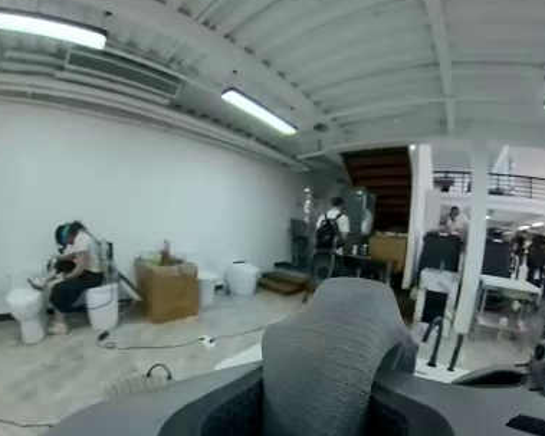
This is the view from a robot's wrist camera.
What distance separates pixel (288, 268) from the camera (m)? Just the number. 4.624
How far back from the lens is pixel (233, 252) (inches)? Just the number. 154.5
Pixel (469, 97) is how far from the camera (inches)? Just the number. 63.3
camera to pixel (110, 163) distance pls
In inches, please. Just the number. 98.5
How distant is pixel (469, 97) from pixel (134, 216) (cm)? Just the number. 416.3
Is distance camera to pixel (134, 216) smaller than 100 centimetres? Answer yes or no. No.
